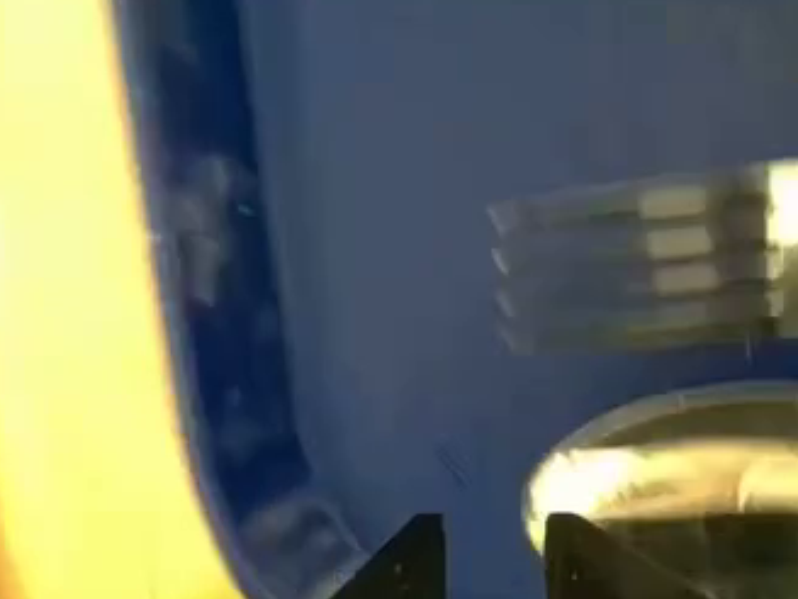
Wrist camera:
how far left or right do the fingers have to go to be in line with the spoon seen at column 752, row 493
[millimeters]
Something like 37 mm to the right.
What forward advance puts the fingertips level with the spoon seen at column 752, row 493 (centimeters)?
Roughly 1.1 cm ahead of the tips.
